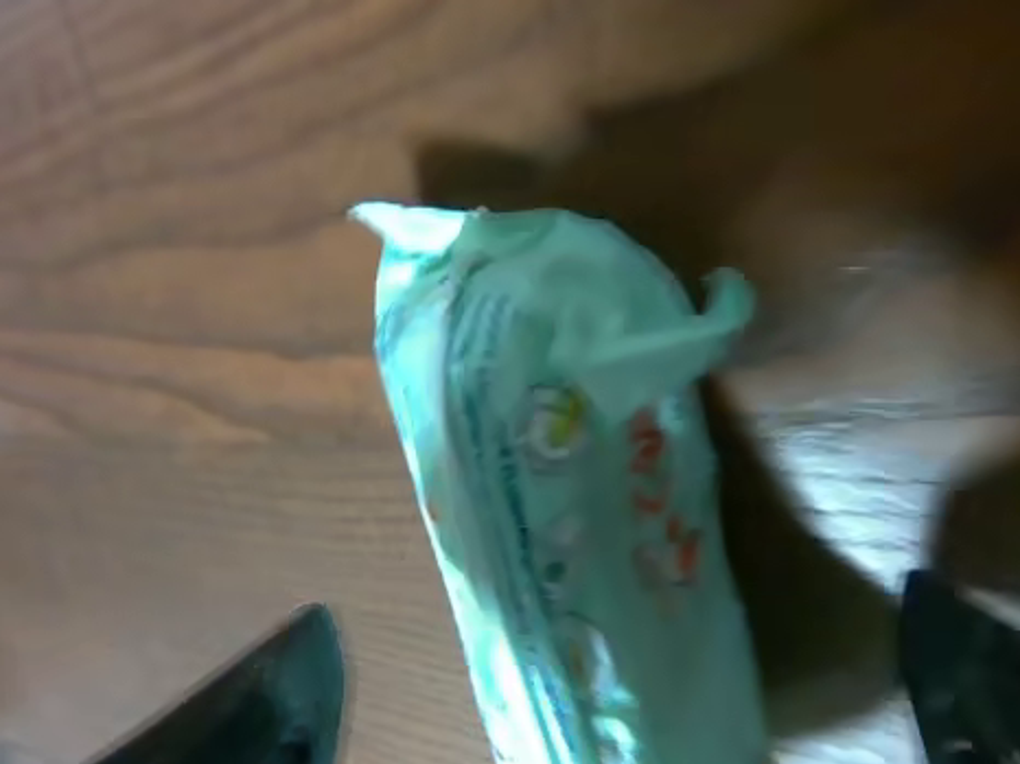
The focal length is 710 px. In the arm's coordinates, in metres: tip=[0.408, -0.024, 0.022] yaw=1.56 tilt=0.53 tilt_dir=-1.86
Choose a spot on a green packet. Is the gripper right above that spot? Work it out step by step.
Green packet: pixel (548, 346)
Spot straight below the gripper: (596, 651)
Gap right in the picture ≈ -0.009 m
Gap up in the picture ≈ 0.040 m
Picture right, in the arm's axes = (cos(yaw), sin(yaw)) = (cos(1.56), sin(1.56)) = (0.011, 1.000)
Picture up, in the arm's axes = (-sin(yaw), cos(yaw)) = (-1.000, 0.011)
Move = gap right × picture right + gap up × picture up = -0.009 × (0.011, 1.000) + 0.040 × (-1.000, 0.011) = (-0.040, -0.009) m
Goal = tip + move = (0.408, -0.024) + (-0.040, -0.009) = (0.368, -0.033) m
Length of the move = √((-0.040)² + (-0.009)²) = 0.041 m
Lined up (within 0.02 m)? 0.041 ≥ 0.02, so no
